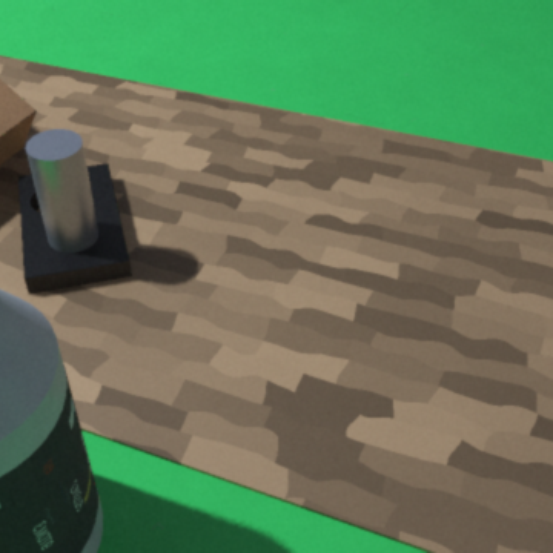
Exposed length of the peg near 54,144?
5.6 centimetres
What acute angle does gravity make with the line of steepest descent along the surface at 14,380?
33 deg
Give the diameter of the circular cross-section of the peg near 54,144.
2.6 centimetres
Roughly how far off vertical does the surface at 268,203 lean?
90 deg
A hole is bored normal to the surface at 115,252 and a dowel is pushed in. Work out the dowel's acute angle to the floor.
90 deg
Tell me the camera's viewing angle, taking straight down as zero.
46 deg
